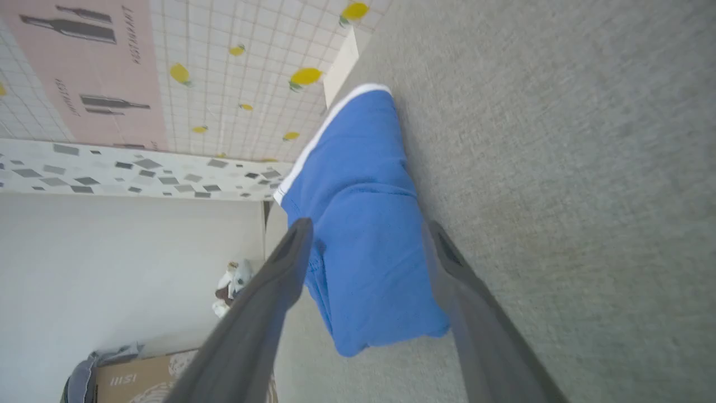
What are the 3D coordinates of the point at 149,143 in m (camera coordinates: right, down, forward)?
(-0.778, -0.209, 1.013)

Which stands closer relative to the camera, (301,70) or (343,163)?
(343,163)

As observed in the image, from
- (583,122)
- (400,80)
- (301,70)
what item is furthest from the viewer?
(301,70)

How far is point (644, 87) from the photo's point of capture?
9.3 centimetres

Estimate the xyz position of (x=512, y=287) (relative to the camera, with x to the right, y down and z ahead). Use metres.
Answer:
(0.074, 0.042, 0.131)

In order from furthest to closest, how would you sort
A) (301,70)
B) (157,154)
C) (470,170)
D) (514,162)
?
(157,154) → (301,70) → (470,170) → (514,162)

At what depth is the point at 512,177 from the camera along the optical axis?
0.436ft

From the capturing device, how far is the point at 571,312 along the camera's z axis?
11.0cm

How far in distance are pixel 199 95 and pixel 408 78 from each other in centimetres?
88.0

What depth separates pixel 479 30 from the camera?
0.155 metres

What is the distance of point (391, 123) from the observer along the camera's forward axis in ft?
0.641

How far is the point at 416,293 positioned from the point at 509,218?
5.9cm

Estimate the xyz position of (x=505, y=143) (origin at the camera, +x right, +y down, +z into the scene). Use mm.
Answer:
(73, -28, 136)

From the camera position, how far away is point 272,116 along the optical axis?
3.349 ft

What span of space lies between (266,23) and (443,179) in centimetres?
73.3

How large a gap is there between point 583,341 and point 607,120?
8.6 centimetres

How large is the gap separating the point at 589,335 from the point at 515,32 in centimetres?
14.0

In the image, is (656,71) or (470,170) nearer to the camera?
(656,71)

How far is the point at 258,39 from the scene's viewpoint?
2.384ft

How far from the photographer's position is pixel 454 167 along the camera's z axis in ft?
0.536

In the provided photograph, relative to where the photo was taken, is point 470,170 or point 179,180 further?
point 179,180

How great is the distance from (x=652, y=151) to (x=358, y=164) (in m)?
0.139

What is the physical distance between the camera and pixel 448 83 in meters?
0.171
